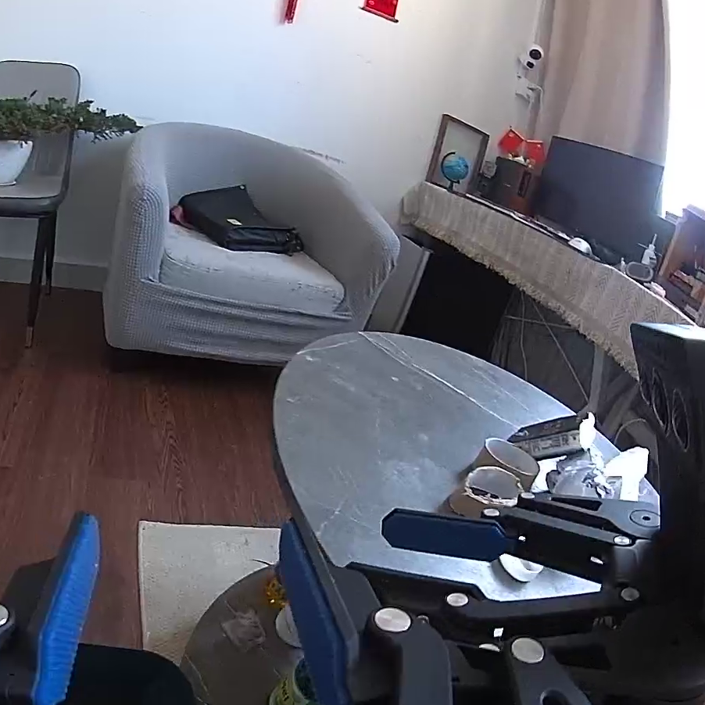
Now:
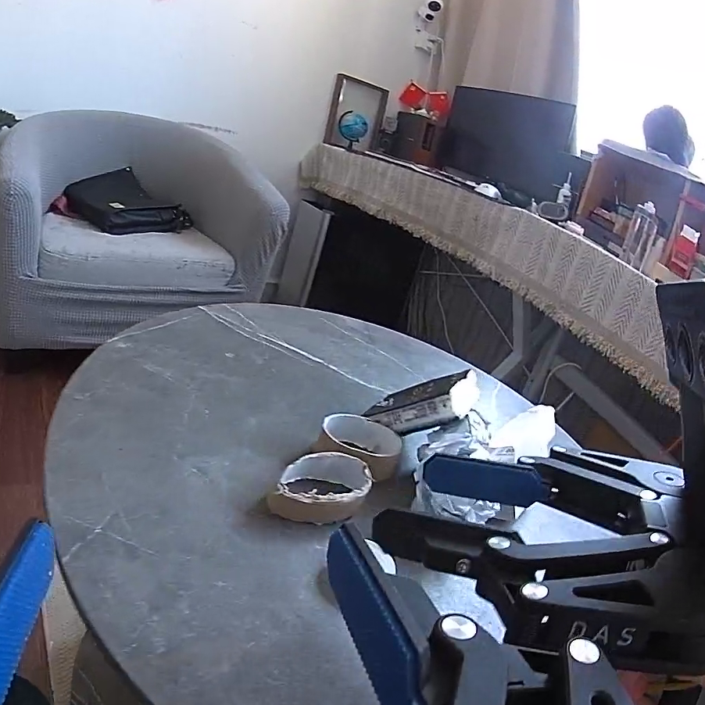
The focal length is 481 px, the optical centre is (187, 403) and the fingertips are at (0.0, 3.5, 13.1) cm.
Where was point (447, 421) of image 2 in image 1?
[574, 452]
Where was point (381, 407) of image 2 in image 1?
[520, 436]
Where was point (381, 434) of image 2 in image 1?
[523, 458]
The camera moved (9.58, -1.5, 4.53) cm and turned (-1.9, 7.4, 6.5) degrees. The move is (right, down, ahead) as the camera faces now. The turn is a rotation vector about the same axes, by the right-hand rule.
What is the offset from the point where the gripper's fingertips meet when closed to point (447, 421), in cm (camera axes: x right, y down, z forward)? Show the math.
Same point in image 1: (574, 452)
Lens distortion: too large to triangulate
Depth by eye ~ 26.2 cm
Right of the camera ~ 15.8 cm
Down from the camera ~ 1.1 cm
From the fingertips = (right, down, depth) - fingertips = (15.8, 1.1, 26.2) - (0.0, 3.5, 13.1) = (15.8, -2.4, 13.1) cm
Would the fingertips close on that exact spot? no
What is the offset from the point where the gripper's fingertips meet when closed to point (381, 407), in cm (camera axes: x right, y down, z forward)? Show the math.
Same point in image 1: (520, 436)
Lens distortion: too large to triangulate
Depth by eye ~ 30.9 cm
Right of the camera ~ 13.2 cm
Down from the camera ~ 0.2 cm
From the fingertips = (right, down, depth) - fingertips = (13.2, 0.2, 30.9) - (0.0, 3.5, 13.1) = (13.2, -3.3, 17.8) cm
Would the fingertips close on that exact spot? no
